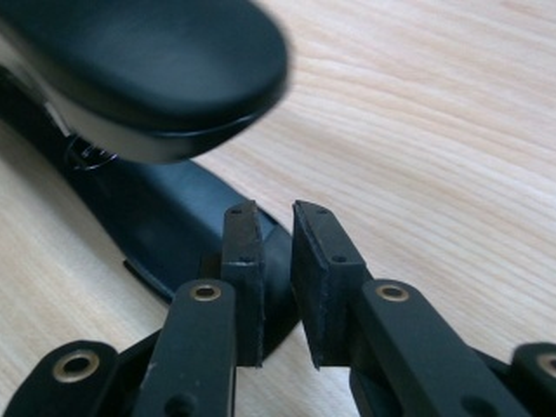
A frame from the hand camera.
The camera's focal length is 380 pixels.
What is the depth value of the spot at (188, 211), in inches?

5.2

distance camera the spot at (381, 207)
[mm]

158

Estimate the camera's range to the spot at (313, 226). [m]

0.089

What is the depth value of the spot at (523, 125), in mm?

182

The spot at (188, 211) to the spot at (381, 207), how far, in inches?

3.1

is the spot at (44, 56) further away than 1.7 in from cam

yes

